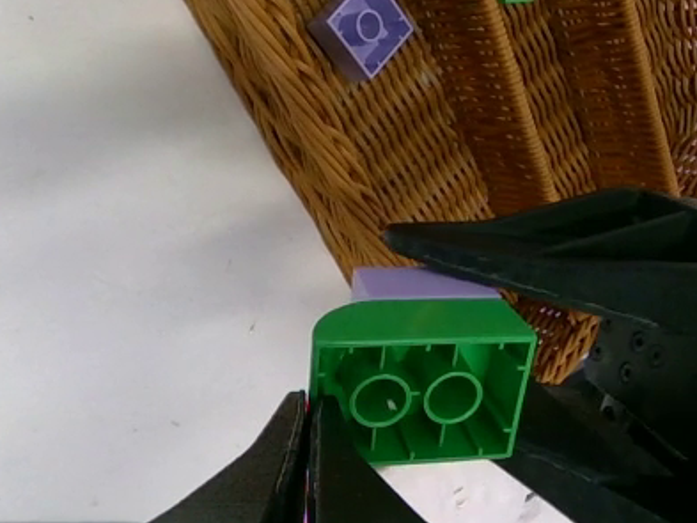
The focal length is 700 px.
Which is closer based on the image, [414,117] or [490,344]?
[490,344]

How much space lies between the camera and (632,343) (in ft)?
0.654

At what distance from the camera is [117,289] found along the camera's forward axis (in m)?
0.295

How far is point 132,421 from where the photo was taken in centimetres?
31.2

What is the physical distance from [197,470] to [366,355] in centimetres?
22.5

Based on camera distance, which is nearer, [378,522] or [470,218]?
[378,522]

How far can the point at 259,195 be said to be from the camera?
0.326 meters

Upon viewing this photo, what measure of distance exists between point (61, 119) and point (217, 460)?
17.8cm

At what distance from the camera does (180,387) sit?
0.323m

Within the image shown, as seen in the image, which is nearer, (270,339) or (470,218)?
(270,339)

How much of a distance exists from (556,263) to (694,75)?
1.218 ft

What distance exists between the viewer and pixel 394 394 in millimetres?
148

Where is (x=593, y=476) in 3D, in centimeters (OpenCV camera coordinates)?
(5.8, 5.1, 16.1)

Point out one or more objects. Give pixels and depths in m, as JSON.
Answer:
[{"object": "green brick", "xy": [424, 378], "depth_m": 0.145}, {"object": "tray", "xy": [307, 121], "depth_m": 0.262}, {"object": "purple brick", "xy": [366, 25], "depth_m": 0.306}]

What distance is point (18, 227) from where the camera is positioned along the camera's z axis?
0.875ft

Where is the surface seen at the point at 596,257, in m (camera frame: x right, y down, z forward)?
(0.062, -0.001, 0.176)

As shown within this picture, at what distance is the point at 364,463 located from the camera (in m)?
0.101

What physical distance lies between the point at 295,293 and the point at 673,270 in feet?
0.736
